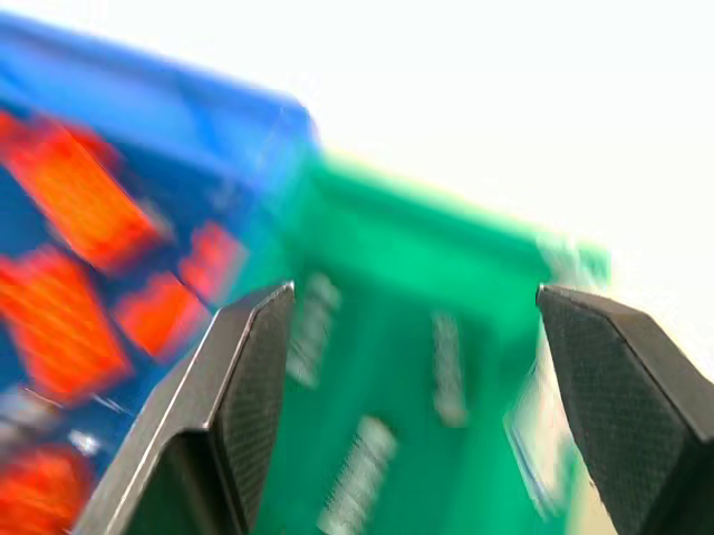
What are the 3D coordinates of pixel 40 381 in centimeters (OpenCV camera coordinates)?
(-13.3, 4.9, 18.5)

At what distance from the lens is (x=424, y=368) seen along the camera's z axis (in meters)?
0.205

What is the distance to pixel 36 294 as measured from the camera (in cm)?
19.9

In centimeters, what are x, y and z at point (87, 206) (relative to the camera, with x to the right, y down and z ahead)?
(-13.1, -3.0, 21.6)

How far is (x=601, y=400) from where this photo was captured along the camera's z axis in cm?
7.4

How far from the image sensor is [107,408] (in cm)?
18.3

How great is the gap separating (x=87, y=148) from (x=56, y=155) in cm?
1.6

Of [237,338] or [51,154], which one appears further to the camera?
[51,154]

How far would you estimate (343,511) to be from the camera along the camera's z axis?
18.2cm

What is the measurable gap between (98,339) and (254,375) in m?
0.158

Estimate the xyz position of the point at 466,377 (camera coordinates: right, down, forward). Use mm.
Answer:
(54, 51, 204)

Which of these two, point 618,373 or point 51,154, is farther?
point 51,154

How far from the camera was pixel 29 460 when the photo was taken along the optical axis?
171 millimetres

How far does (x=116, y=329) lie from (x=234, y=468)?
162 mm

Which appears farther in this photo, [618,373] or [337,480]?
[337,480]

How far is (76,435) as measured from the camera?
17.8 cm

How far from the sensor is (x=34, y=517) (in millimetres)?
161

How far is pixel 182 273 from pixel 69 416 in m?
0.075

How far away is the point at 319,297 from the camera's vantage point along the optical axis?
0.210 meters

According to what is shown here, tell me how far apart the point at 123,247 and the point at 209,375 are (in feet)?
0.572

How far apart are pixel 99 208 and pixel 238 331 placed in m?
0.184
